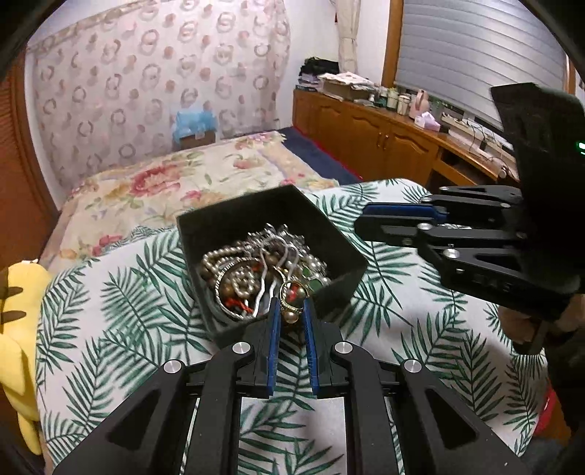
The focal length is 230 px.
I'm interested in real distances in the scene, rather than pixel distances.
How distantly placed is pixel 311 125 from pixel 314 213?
195.4 cm

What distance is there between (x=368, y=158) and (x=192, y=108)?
149.8cm

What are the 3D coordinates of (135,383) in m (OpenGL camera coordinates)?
(-0.135, -0.116, -0.132)

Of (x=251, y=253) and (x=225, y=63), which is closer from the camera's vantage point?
(x=251, y=253)

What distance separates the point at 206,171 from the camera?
954 mm

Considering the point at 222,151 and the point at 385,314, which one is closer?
the point at 385,314

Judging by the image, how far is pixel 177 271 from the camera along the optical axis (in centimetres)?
21.9

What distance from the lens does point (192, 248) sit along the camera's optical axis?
0.689 ft

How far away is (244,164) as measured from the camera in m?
1.003

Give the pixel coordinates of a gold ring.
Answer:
(291, 292)

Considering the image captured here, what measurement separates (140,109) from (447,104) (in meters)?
2.369

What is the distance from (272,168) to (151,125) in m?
1.319

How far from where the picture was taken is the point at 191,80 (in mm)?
1323

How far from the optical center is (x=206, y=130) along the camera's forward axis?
155.9 centimetres

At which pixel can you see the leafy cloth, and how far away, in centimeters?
(121,311), 17.6 centimeters

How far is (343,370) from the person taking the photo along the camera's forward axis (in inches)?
2.79

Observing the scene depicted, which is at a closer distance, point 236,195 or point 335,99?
point 236,195

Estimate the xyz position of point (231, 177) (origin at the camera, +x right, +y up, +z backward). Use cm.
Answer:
(-26.0, 30.6, -91.0)

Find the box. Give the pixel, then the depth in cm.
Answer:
(271, 252), 21.3 cm

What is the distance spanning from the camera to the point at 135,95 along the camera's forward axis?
112.8 cm
